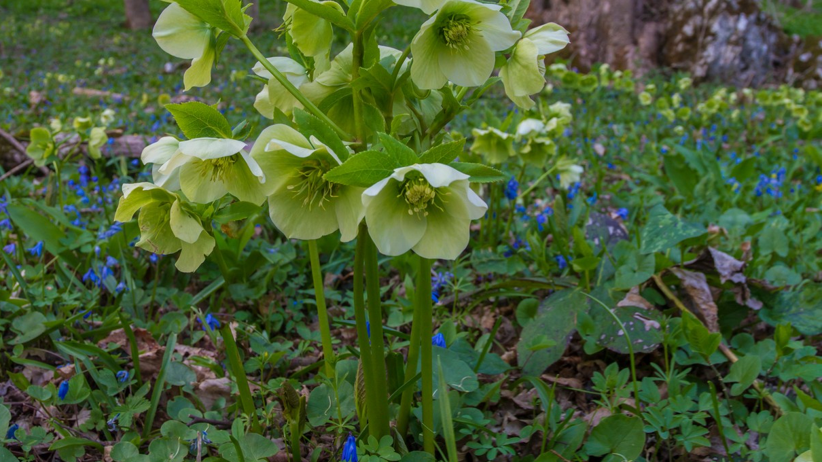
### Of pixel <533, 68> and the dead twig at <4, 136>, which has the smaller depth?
pixel <533, 68>

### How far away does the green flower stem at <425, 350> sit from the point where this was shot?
0.448 metres

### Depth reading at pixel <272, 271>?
0.759 metres

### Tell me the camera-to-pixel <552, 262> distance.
0.747 metres

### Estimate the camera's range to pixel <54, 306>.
0.692 metres

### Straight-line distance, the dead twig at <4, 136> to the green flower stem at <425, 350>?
0.864 metres

